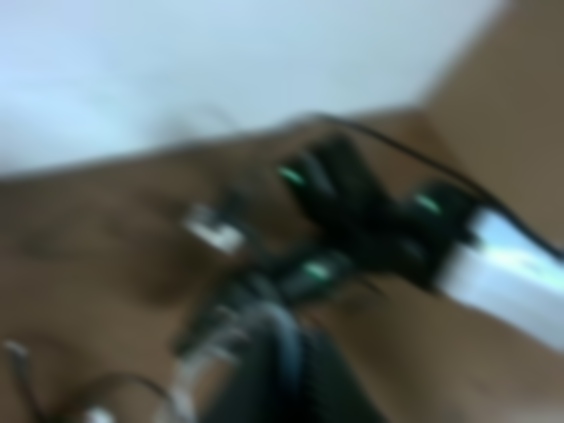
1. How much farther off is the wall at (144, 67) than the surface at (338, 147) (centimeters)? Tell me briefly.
About 12.6 centimeters further away.
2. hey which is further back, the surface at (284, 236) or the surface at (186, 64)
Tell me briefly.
The surface at (284, 236), by depth.
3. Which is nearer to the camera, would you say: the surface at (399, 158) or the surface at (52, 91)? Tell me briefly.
I'd say the surface at (52, 91).
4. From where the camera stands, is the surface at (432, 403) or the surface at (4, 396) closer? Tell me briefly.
Looks like the surface at (4, 396).
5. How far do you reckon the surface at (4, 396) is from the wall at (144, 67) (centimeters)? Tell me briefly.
The distance is about 36.8 centimeters.
